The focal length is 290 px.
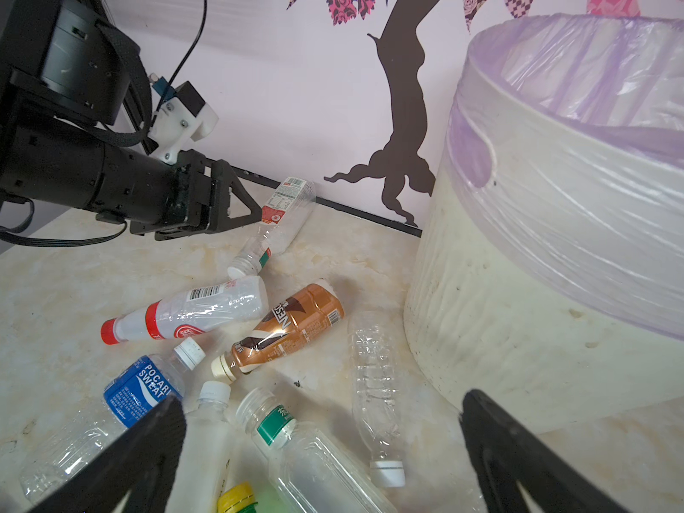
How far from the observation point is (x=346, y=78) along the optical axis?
0.43m

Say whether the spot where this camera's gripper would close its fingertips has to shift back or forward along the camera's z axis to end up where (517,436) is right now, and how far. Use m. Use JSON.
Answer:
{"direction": "back", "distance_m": 0.021}

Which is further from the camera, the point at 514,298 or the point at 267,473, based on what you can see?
the point at 267,473

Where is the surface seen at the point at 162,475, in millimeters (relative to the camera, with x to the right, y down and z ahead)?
(-52, 59, 82)

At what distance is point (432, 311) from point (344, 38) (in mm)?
367

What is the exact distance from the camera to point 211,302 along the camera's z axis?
342 millimetres

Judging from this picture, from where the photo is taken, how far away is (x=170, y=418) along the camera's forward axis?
3.38 inches

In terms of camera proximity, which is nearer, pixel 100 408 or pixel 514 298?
pixel 514 298

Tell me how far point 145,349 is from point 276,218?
0.24 meters

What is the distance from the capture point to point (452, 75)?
1.268 feet

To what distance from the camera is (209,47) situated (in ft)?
1.55

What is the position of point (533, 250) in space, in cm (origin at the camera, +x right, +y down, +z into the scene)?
(10.6, -0.4, 16.8)

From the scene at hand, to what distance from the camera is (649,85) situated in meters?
0.28

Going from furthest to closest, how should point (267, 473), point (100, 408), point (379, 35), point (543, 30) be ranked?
point (379, 35) → point (100, 408) → point (267, 473) → point (543, 30)

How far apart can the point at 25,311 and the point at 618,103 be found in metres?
0.75

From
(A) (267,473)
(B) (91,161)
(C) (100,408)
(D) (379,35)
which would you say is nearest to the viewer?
(B) (91,161)

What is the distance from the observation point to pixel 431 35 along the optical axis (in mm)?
364

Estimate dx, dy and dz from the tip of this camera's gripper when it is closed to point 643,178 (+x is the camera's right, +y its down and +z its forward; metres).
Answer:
(0.124, -0.075, 0.023)

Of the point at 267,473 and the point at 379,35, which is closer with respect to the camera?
the point at 267,473

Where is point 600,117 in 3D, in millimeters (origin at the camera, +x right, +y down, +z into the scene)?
(258, -131, 302)

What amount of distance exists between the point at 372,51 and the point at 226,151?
0.37m

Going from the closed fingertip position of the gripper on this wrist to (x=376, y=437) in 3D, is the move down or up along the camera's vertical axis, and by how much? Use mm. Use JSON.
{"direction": "down", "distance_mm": 131}

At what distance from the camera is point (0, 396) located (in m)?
0.31

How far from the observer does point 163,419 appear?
8.2 centimetres

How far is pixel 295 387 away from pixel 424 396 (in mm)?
152

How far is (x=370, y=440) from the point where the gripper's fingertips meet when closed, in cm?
25.4

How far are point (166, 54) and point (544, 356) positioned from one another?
703 mm
